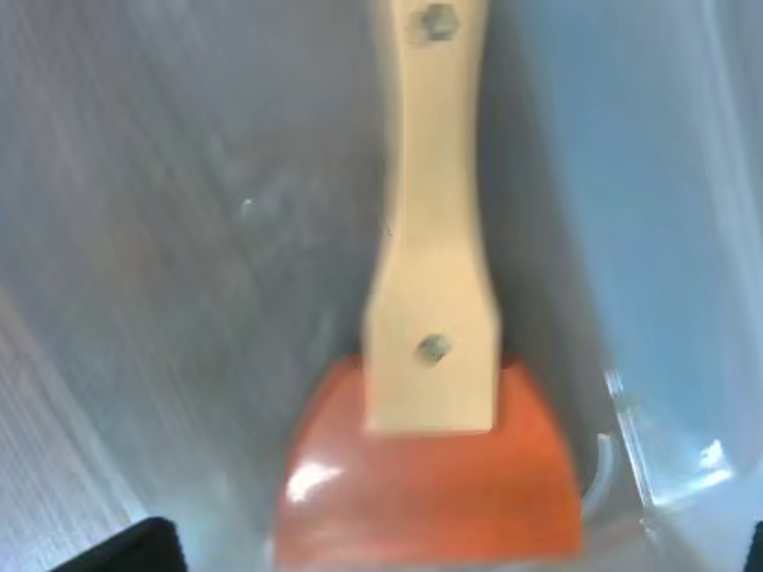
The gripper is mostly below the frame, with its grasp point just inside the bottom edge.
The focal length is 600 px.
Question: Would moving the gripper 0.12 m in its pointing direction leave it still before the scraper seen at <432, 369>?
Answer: no

